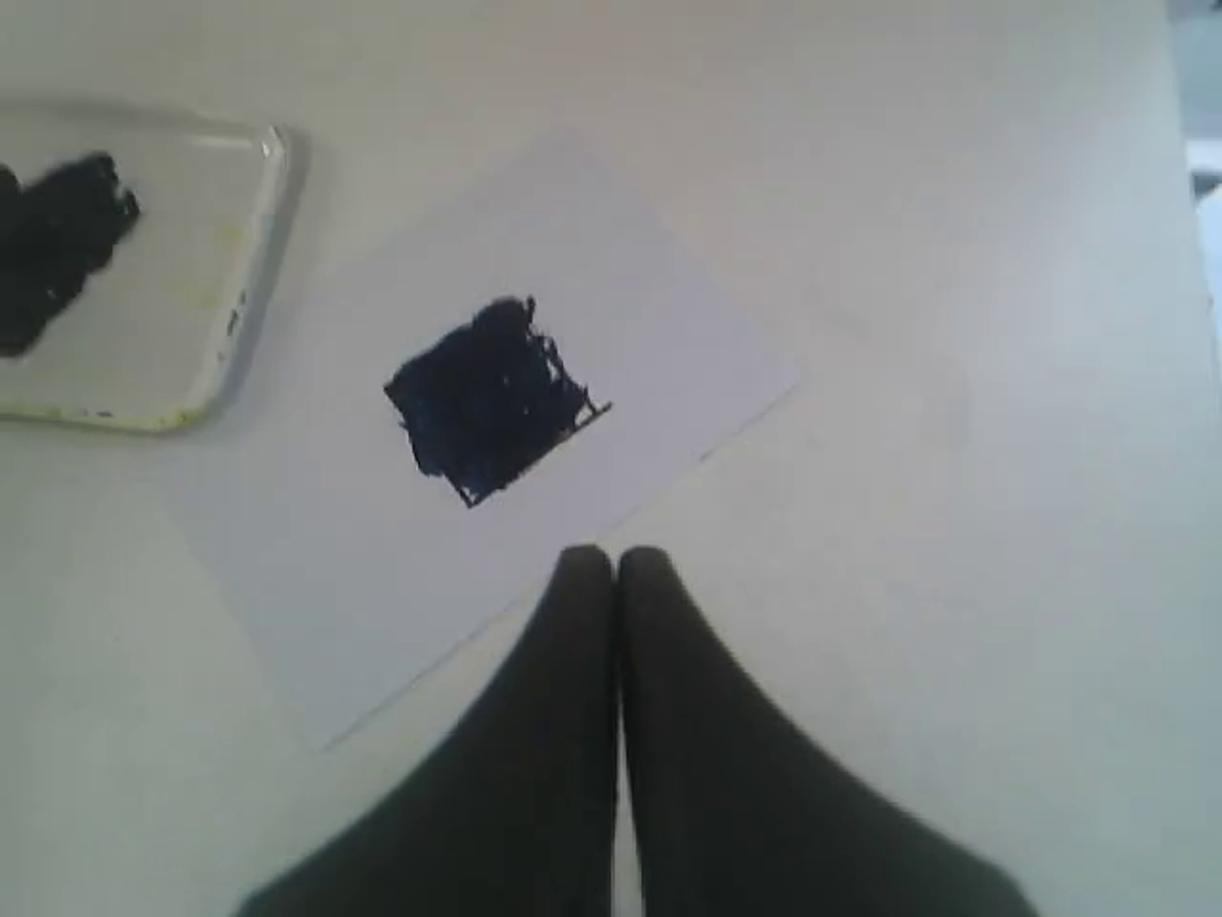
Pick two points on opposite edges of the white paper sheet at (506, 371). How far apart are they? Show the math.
Real span ≈ 28.8 cm
Endpoints: (222, 590), (673, 243)
Span in the image = √((673 - 222)² + (590 - 243)²) = 569 px
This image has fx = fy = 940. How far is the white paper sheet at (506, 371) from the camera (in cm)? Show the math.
Depth = focal length × real span / span in the image = 940 × 28.8 / 569 = 47.6 cm
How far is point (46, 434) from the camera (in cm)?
47.4
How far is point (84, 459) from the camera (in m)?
0.468
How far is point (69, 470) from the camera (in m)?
0.465
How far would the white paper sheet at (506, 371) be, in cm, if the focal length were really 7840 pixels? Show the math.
Depth = focal length × real span / span in the image = 7840 × 28.8 / 569 = 396.8 cm
